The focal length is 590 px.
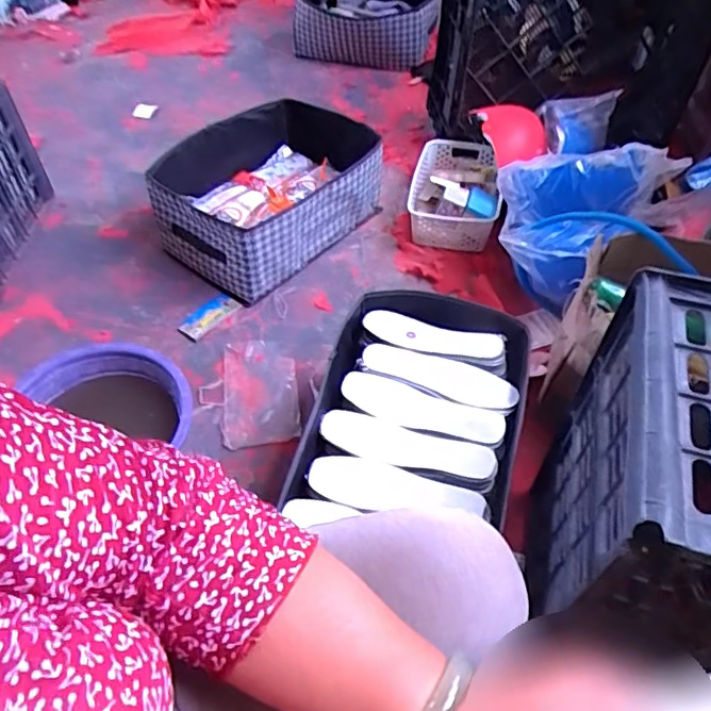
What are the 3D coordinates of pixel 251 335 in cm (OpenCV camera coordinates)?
(-19.9, -3.8, 113.6)

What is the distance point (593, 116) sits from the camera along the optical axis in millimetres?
1264

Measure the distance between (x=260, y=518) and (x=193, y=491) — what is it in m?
0.04

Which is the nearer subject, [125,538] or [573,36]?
[125,538]

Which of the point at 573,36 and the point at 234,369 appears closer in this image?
the point at 234,369

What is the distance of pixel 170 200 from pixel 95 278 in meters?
0.28

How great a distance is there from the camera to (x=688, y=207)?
101.2 cm

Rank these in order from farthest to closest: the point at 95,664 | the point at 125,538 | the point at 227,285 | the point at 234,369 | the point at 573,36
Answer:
the point at 573,36, the point at 227,285, the point at 234,369, the point at 125,538, the point at 95,664

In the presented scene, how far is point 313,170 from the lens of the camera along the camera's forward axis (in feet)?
4.63

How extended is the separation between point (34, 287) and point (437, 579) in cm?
121.5

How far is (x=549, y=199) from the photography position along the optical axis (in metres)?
1.04

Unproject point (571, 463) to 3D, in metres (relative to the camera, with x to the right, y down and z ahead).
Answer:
(0.261, 0.131, 0.715)

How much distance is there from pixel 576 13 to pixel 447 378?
95.4 centimetres

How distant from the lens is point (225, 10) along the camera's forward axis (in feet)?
8.28

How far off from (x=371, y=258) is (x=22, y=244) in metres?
0.80

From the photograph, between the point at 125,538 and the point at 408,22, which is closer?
the point at 125,538

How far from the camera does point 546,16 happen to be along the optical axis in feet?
4.23

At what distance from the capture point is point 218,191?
4.475 ft

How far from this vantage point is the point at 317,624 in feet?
1.03

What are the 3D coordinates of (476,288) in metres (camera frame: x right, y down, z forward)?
(0.247, -0.136, 1.209)

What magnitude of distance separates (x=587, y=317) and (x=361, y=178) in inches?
23.22

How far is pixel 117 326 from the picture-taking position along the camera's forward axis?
1.20m

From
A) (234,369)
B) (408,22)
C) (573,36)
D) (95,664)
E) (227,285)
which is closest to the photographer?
(95,664)
